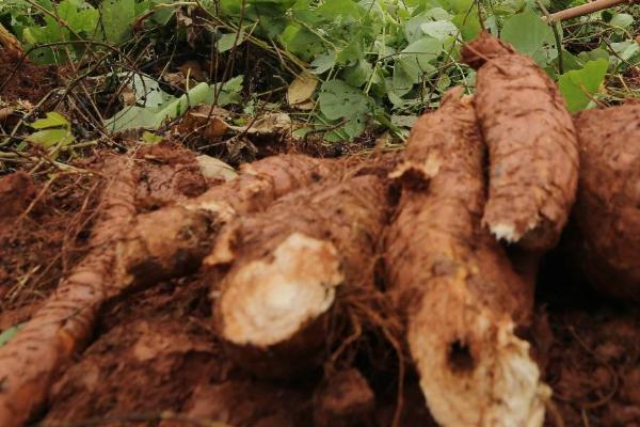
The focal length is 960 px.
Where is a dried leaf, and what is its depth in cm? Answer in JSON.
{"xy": [216, 168], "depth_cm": 78.2}
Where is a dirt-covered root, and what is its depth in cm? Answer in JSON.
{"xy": [206, 215], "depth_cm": 62.8}
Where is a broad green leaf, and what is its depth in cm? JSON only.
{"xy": [158, 112], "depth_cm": 97.3}
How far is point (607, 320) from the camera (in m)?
0.597
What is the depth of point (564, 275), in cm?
63.0
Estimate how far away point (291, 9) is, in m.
1.033
